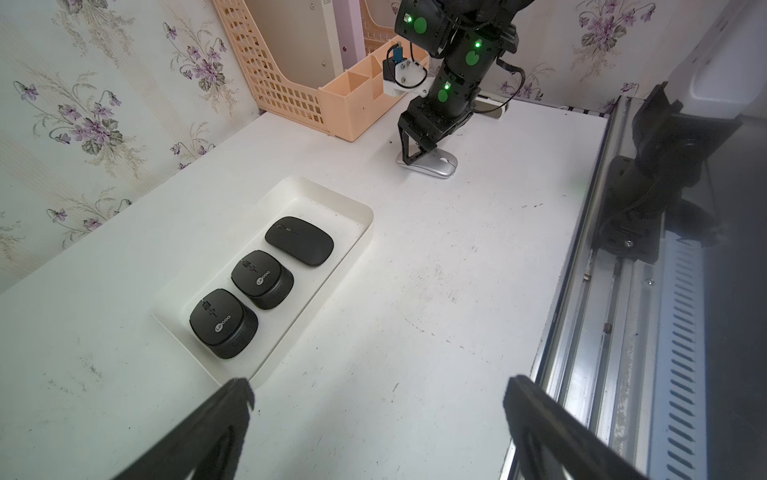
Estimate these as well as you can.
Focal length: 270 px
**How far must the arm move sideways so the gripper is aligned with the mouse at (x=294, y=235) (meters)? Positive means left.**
+0.127

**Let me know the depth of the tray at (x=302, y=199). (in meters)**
0.477

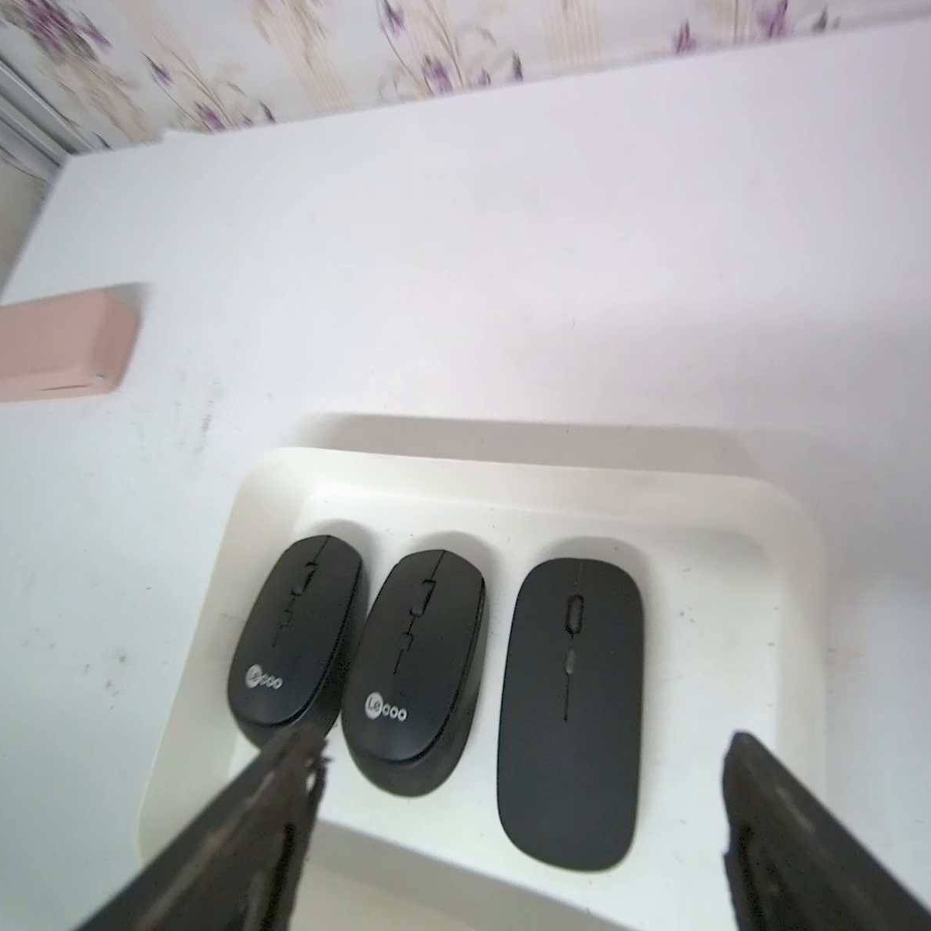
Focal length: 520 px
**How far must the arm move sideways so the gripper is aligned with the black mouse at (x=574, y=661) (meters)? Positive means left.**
-0.028

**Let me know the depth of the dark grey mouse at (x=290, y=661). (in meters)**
0.245

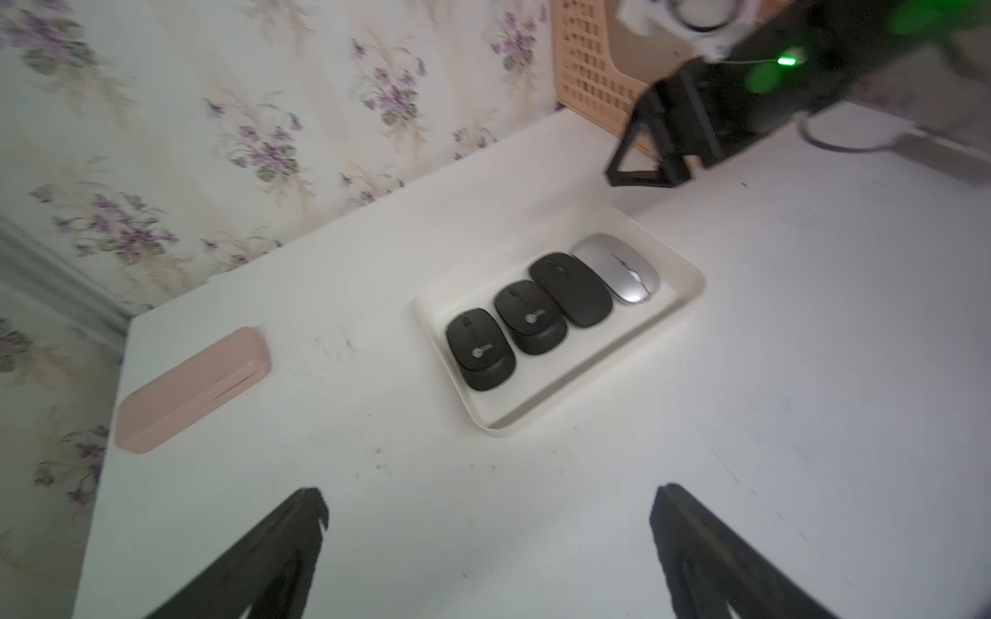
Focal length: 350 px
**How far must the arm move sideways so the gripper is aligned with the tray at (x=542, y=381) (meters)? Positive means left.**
-0.053

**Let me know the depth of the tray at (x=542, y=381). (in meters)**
0.356

